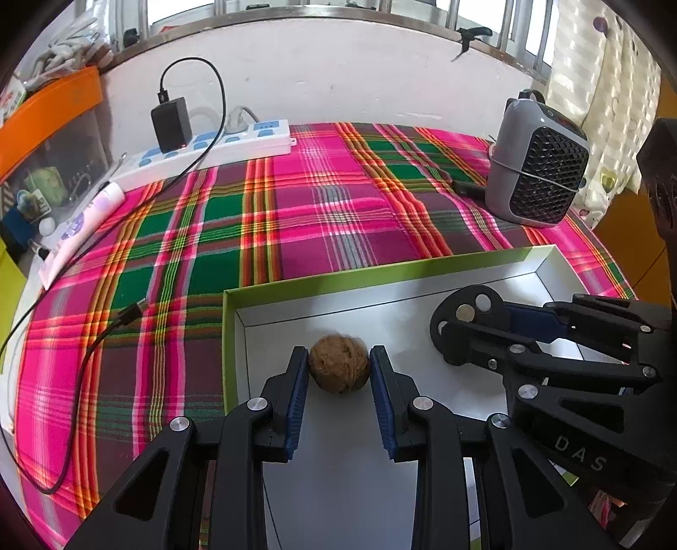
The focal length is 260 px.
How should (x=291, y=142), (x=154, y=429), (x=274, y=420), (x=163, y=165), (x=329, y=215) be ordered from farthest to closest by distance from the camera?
(x=291, y=142) → (x=163, y=165) → (x=329, y=215) → (x=154, y=429) → (x=274, y=420)

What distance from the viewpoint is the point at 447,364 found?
134 millimetres

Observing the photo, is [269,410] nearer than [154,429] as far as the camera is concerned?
Yes

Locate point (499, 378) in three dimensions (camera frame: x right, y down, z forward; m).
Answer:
(0.097, 0.055, 0.129)

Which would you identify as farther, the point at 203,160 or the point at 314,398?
the point at 203,160

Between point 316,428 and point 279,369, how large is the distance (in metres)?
0.04

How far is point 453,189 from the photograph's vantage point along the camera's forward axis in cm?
25.4

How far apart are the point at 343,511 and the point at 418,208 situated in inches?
9.09

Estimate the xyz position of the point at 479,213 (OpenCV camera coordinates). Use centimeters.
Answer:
(14.0, -7.4, 22.5)

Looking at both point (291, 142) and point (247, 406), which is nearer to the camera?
point (247, 406)

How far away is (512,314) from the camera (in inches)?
4.85

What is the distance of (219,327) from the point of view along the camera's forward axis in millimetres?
141

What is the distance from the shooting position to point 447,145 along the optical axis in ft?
1.14

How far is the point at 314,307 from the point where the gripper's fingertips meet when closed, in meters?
0.03

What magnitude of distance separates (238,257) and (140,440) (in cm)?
13.9

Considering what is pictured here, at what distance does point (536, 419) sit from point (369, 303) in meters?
0.11

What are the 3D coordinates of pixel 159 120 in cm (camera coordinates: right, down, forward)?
(-21.4, -20.0, 20.8)

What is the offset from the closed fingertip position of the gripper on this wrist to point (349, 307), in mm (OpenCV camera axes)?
(7, -23, 22)

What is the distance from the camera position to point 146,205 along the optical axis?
0.714 feet

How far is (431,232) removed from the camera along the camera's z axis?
8.00 inches

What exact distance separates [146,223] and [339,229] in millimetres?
190

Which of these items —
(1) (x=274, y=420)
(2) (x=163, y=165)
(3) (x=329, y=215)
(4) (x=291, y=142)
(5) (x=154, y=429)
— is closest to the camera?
(1) (x=274, y=420)

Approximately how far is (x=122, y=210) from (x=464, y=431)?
35.4cm

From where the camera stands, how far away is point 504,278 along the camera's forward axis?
174 mm

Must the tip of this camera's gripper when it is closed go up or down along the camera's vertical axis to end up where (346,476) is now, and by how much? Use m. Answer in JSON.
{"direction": "down", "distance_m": 0.053}

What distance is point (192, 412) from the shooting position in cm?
11.0

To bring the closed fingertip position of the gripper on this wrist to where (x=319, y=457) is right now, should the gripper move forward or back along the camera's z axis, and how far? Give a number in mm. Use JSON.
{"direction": "back", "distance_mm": 27}
